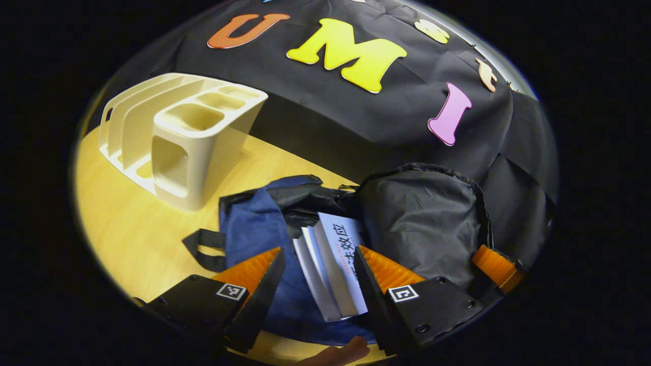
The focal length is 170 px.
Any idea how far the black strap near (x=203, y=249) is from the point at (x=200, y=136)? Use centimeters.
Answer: 15.1 centimeters
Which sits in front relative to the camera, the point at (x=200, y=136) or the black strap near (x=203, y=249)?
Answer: the point at (x=200, y=136)
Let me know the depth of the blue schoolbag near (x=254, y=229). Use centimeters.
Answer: 19.3 centimeters
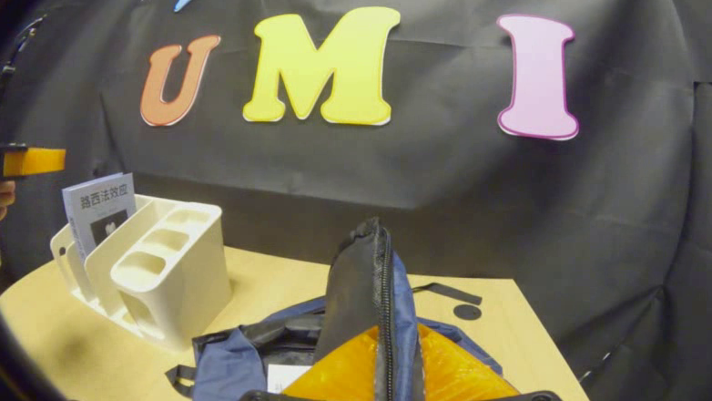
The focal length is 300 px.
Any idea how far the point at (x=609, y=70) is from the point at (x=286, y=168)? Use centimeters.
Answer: 74.0 centimeters
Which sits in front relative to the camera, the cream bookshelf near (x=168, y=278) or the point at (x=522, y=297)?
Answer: the cream bookshelf near (x=168, y=278)
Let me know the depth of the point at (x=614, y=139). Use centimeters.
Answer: 42.7 centimeters
